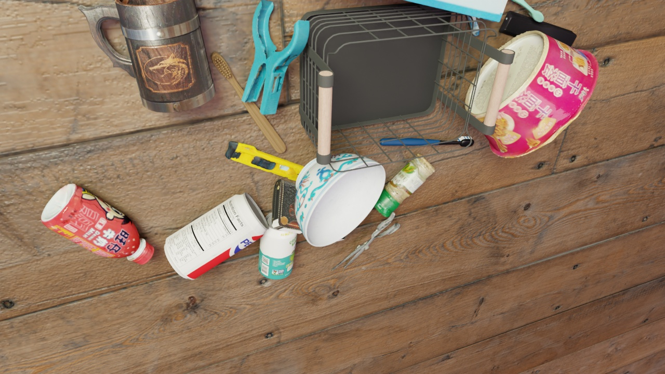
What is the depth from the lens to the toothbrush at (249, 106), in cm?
60.5
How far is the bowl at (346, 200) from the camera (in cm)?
66.3
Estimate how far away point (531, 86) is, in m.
0.62
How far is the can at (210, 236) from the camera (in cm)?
66.8
